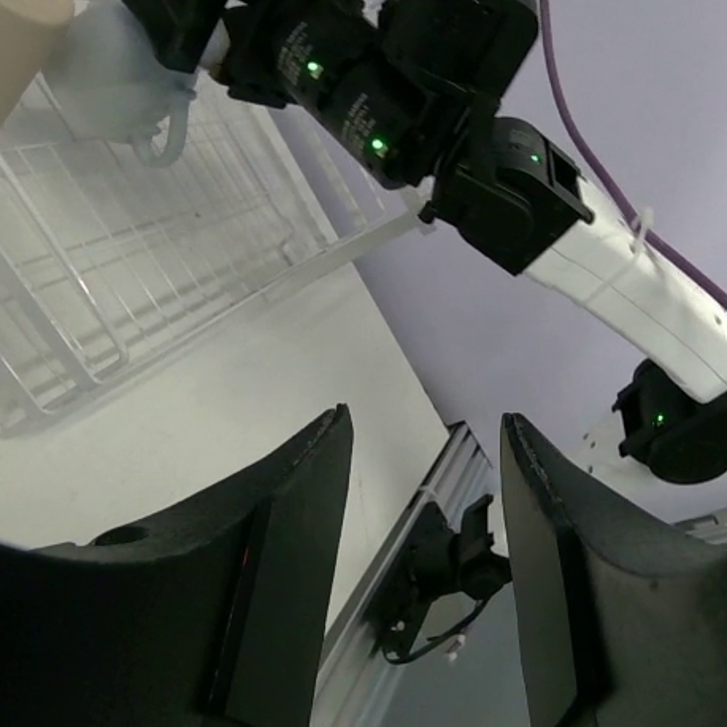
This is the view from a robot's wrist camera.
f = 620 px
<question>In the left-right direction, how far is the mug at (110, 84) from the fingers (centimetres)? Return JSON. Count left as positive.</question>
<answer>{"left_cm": 21.4}</answer>
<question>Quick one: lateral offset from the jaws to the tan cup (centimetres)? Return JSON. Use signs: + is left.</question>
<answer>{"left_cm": 22.6}</answer>
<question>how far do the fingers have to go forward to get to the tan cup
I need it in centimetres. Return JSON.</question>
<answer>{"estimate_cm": 25.3}</answer>
